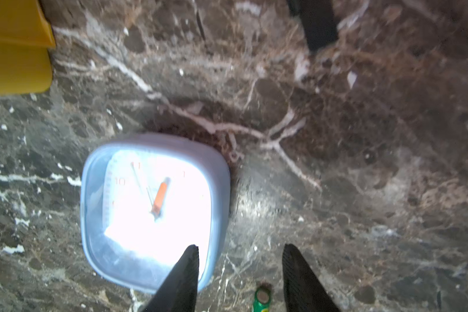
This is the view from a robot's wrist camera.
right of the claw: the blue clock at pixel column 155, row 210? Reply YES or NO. NO.
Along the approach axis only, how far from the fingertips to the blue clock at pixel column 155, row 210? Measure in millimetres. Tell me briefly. Something like 31 millimeters.
